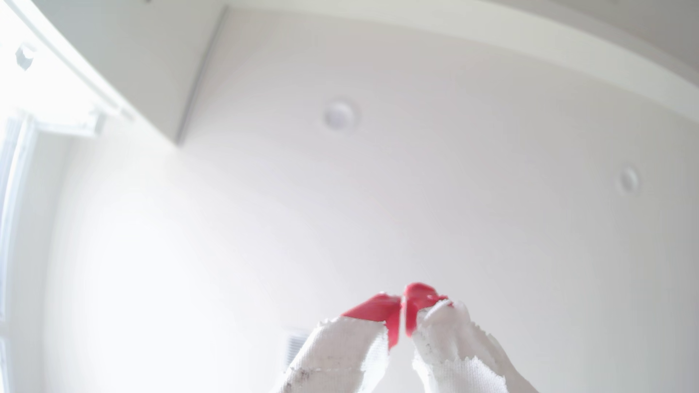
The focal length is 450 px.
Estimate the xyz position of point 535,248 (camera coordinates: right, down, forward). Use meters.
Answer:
(0.607, 0.152, 1.519)

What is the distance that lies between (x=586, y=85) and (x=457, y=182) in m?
0.742

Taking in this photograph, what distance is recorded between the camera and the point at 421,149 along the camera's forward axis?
156.4cm

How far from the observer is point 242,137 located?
5.107ft

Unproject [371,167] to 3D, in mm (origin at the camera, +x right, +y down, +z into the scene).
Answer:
(15, -134, 1552)

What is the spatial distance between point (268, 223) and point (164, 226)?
40.9cm

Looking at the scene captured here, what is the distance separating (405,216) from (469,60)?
2.157 ft

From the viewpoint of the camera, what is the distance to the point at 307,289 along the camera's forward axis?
58.77 inches

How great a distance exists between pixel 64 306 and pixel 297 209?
3.778ft

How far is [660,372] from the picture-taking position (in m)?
1.442

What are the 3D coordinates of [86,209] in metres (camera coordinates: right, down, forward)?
(-1.153, 0.012, 1.507)

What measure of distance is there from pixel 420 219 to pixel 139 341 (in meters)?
1.163

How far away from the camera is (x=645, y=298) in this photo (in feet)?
4.889

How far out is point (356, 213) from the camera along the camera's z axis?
153.0 cm

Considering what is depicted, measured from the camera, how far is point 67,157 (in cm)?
153.7

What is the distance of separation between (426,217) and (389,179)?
0.599ft

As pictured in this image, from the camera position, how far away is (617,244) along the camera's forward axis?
1522 mm

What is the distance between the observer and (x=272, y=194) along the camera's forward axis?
60.36 inches
